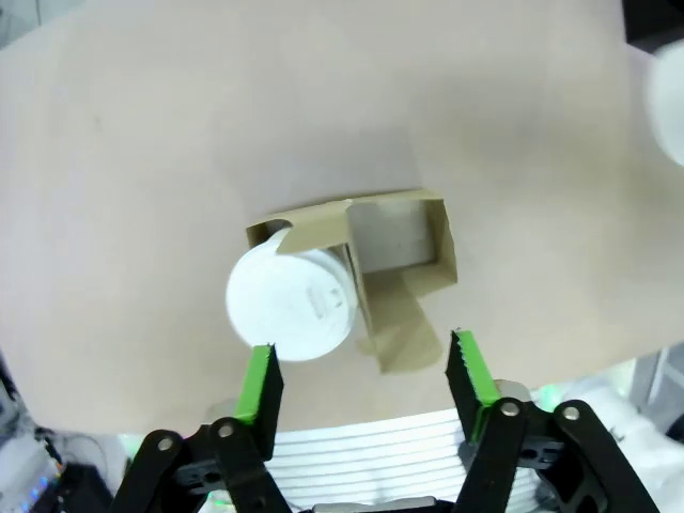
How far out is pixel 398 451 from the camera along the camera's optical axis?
65.9cm

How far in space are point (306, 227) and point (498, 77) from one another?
0.950 feet

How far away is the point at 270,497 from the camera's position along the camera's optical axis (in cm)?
7.4

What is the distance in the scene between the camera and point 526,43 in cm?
36.6

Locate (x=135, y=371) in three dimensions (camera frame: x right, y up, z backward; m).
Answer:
(-0.280, -0.148, -0.460)

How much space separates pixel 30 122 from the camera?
14.79 inches

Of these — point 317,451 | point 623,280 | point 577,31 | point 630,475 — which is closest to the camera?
point 630,475

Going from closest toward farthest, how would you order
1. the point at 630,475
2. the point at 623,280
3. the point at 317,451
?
the point at 630,475, the point at 623,280, the point at 317,451

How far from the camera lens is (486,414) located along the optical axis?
0.344 feet

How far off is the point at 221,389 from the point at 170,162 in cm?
28.6

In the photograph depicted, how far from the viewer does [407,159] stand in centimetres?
40.0

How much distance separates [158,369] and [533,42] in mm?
622

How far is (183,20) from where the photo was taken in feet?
1.169

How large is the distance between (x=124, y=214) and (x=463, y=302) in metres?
0.416

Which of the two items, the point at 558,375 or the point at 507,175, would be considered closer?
the point at 507,175

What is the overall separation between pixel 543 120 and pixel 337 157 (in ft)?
0.806

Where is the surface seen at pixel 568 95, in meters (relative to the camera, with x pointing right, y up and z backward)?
(0.272, 0.200, -0.380)

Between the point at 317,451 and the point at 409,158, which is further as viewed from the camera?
the point at 317,451

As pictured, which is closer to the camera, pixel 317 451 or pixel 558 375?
pixel 558 375

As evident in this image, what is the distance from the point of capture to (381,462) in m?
0.664

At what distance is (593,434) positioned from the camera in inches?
3.19

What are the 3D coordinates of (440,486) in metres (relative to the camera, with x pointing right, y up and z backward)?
(0.202, -0.457, -0.681)

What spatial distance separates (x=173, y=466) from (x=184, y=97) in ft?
1.311
